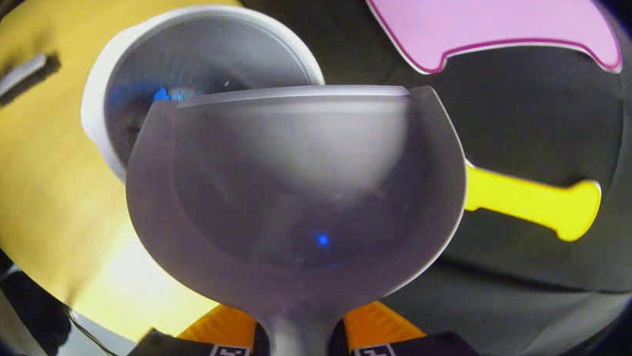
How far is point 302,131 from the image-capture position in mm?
168

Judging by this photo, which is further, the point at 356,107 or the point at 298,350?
the point at 356,107

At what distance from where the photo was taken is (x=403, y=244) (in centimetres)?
13.8

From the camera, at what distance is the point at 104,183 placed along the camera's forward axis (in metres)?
0.307

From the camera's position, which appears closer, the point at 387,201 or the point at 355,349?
the point at 355,349

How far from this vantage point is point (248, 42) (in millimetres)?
205

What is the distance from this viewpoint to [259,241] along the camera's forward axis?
0.153 metres

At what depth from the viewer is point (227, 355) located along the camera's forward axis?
6.0cm

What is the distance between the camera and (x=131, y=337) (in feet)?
1.005

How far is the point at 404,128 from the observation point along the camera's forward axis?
6.62 inches

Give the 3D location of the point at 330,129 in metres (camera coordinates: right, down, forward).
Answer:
(0.011, -0.038, 0.169)

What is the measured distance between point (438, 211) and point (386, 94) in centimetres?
10.2

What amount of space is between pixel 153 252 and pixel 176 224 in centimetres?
3.7

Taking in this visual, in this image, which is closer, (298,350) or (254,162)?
(298,350)

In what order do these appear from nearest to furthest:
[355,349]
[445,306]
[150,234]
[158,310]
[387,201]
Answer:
[355,349]
[150,234]
[387,201]
[158,310]
[445,306]

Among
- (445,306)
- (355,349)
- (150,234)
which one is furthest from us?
(445,306)

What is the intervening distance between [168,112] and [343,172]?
142 millimetres

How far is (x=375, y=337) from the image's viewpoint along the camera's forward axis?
0.079m

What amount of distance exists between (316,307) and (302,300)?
0.010 m

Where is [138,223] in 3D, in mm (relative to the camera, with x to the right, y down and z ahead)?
(-96, 29, 108)

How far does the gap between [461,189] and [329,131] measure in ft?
0.315

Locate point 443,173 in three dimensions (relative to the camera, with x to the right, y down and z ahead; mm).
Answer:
(80, -3, 140)

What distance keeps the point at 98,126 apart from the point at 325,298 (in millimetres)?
184
